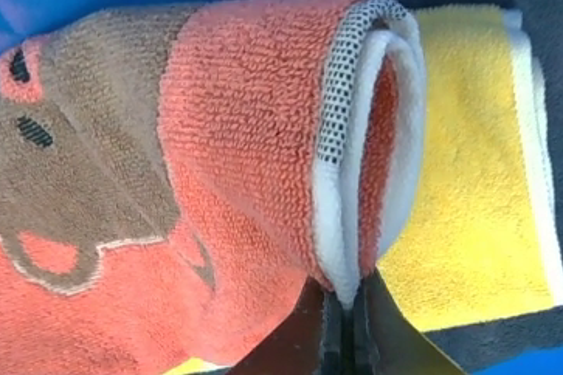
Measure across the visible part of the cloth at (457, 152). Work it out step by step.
True size: about 11.9 cm
Endpoints: (439, 9), (480, 321)
Size in the image = sqrt((480 - 439)^2 + (321 - 9)^2) = 315 px
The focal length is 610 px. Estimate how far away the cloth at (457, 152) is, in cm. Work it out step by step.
Distance from the camera = focal length * true size / size in the image = 610 * 11.9 / 315 = 23.0 cm
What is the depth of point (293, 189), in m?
0.12
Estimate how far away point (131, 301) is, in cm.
21.6
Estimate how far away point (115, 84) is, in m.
0.15
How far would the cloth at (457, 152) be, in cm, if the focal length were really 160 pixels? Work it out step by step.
Distance from the camera = focal length * true size / size in the image = 160 * 11.9 / 315 = 6.0 cm
